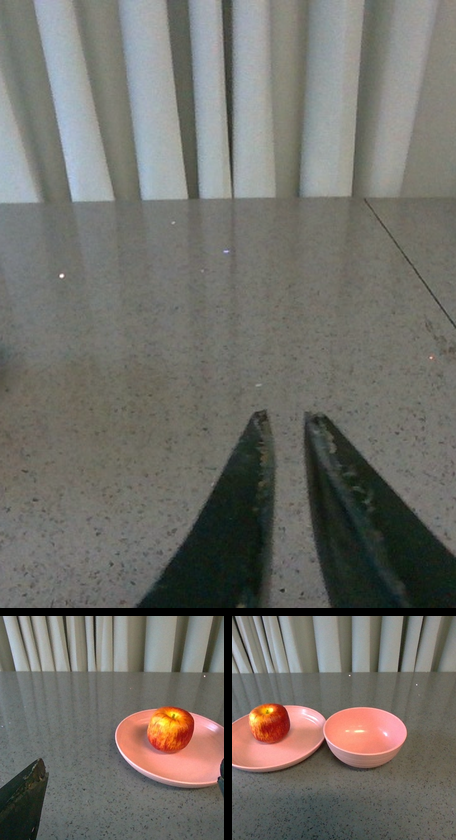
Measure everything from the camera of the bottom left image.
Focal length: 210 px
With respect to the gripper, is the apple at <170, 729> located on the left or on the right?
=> right
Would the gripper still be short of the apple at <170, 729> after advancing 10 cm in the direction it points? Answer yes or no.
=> yes
